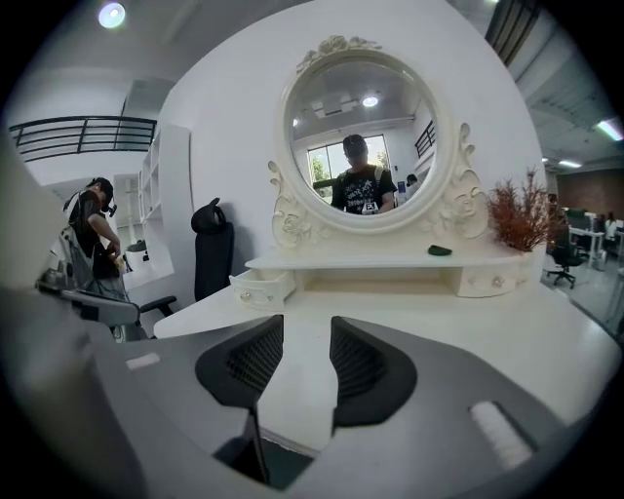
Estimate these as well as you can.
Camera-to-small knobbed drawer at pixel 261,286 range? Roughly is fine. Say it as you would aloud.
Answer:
Thirty-one centimetres.
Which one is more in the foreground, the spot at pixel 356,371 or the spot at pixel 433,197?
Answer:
The spot at pixel 356,371.
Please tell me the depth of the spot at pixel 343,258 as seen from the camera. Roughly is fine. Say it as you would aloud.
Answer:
Thirty-seven centimetres.
